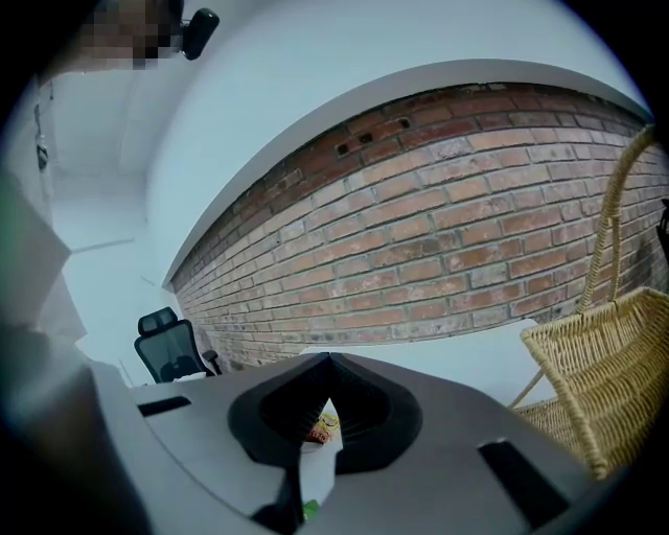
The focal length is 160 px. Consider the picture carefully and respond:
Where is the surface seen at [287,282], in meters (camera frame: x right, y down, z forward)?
(-0.171, 0.032, 0.596)

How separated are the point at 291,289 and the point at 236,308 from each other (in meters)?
0.451

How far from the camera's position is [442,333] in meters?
0.398

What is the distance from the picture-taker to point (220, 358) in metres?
1.170

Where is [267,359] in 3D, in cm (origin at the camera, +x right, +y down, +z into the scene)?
(-36.7, 48.2, 79.4)

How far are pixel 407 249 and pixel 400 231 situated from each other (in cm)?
5.1

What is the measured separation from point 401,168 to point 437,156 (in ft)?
0.335

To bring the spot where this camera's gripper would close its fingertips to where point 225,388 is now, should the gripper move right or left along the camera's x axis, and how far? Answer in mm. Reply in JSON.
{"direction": "left", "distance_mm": 36}

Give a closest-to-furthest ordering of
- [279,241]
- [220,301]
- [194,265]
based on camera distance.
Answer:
[279,241]
[220,301]
[194,265]

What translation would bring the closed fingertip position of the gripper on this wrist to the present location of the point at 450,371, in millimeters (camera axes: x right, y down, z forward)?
(277, 170, 175)

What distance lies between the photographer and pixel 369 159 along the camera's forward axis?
0.383 metres

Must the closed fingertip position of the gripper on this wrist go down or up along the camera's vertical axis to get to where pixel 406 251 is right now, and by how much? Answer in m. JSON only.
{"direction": "up", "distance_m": 0.115}

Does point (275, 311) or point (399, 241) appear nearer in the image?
point (399, 241)

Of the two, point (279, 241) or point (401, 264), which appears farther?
point (279, 241)

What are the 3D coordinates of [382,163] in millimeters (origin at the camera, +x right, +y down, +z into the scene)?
(136, -304, 374)

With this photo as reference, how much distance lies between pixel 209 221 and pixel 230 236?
0.427ft

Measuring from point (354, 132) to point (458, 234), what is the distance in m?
0.411

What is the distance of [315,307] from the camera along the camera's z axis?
56.7 centimetres

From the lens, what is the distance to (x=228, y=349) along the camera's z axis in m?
1.012

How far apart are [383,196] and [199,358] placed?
1603 millimetres

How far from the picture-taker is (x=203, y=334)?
123.0 cm

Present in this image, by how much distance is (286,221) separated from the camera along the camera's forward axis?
1.765 ft

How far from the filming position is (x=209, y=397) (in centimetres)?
4.0

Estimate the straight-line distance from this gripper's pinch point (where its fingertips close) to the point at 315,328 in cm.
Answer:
51.0

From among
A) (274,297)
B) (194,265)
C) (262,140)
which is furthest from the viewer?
(194,265)

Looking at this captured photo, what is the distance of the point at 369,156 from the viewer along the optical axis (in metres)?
0.381

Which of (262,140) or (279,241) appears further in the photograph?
(279,241)
